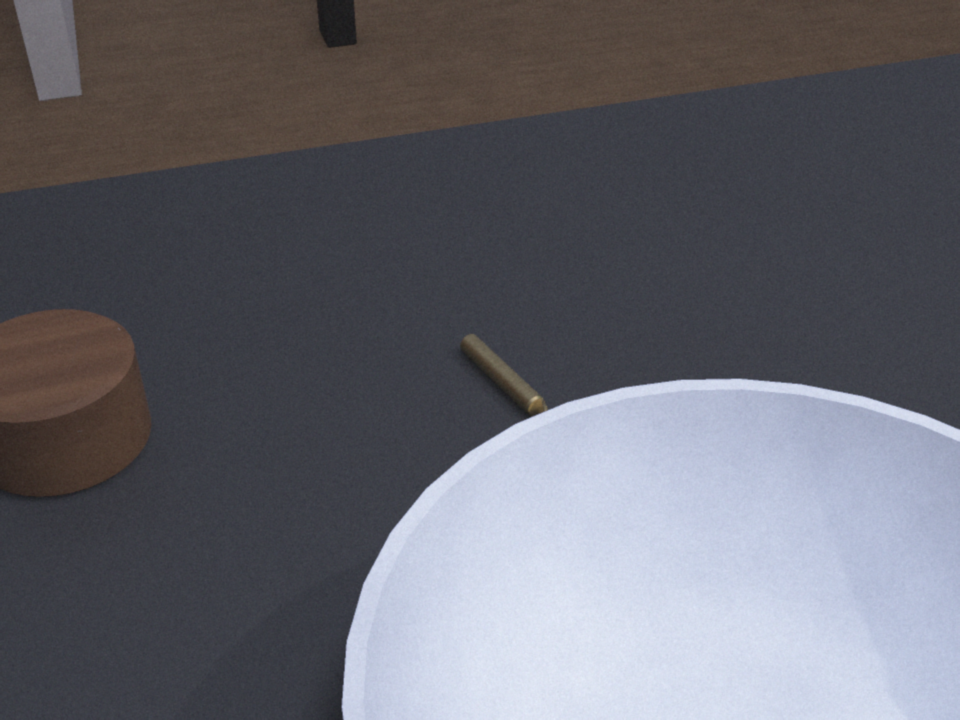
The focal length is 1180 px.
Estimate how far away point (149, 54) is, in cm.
229.7
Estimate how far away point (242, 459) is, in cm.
26.6
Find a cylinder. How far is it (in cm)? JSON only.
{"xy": [68, 402], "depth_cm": 24.5}
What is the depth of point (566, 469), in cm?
21.9
